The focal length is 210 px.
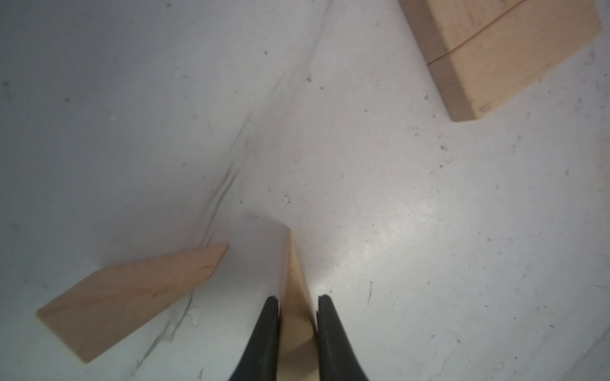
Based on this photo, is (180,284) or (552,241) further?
(552,241)

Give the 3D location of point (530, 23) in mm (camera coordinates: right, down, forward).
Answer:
(90, -60, 84)

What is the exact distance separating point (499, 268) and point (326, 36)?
0.144 meters

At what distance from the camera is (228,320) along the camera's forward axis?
0.382 ft

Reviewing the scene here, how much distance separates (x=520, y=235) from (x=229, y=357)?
0.171m

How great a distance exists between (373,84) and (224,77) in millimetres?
67

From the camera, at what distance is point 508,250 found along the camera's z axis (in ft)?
0.379

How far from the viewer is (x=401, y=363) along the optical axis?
127 mm

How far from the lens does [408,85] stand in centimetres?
10.0

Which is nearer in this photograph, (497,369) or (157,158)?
(157,158)

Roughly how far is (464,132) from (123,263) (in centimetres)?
17.9

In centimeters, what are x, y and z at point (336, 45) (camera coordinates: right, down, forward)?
(1.6, -5.9, 9.5)

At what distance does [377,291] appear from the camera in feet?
0.386

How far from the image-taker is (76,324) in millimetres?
81

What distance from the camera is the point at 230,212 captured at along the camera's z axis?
0.106 m

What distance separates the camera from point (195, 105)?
3.81 inches

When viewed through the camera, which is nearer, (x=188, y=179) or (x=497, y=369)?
(x=188, y=179)

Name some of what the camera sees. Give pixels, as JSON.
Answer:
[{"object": "tan wedge", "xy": [295, 263]}]
